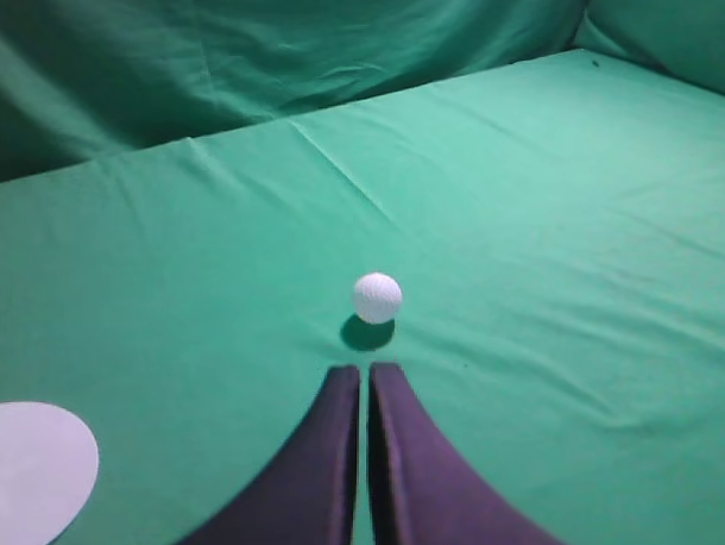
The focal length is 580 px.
Question: Which of the spot at pixel 194,387 and the spot at pixel 201,157 is at the greater distance from the camera? Tell me briefly.
Answer: The farther one is the spot at pixel 201,157.

Question: Please compare the spot at pixel 292,448 and the spot at pixel 553,440 and say which is nearer to the camera. Tell me briefly.
Answer: That's the spot at pixel 292,448.

Question: Which one is closer up, the spot at pixel 505,162 or the spot at pixel 178,368? Tell me briefly.
Answer: the spot at pixel 178,368

